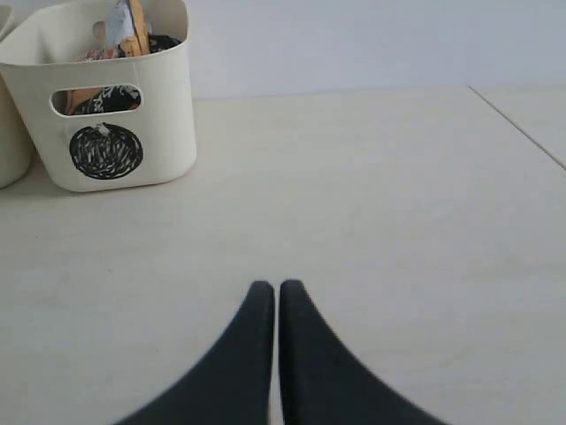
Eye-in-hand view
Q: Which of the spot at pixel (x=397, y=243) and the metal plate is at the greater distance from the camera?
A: not in frame
